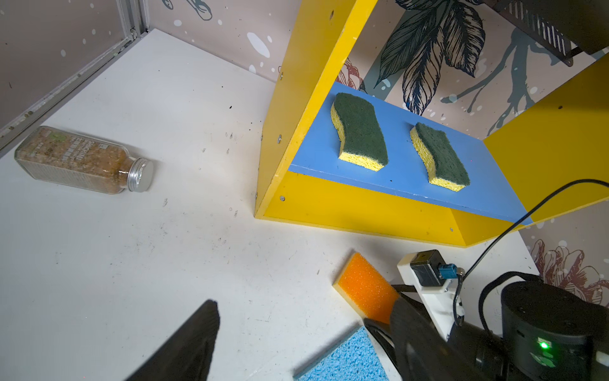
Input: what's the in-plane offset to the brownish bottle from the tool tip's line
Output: 25.4 cm to the left / 0.1 cm up
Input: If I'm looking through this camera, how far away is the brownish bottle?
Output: 24.9 cm
